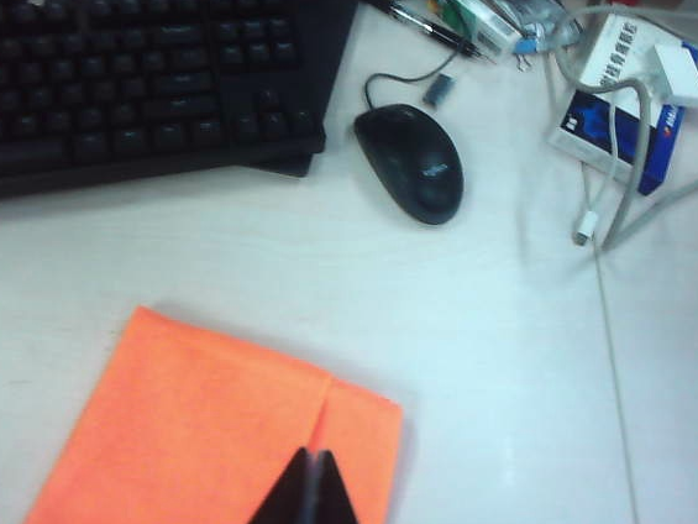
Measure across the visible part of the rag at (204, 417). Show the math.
Real size ~ 17.9 cm
Edge pixels: (80, 417), (400, 417)
Apparent size = 400 - 80 = 320 px
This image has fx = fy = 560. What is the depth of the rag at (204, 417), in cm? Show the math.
Depth = focal length * real size / apparent size = 560 * 17.9 / 320 = 31.3 cm
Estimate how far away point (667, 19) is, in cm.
55.2
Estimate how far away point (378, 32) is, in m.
0.513
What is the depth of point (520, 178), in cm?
46.3
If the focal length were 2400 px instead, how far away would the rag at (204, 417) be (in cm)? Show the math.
Depth = focal length * real size / apparent size = 2400 * 17.9 / 320 = 134.2 cm
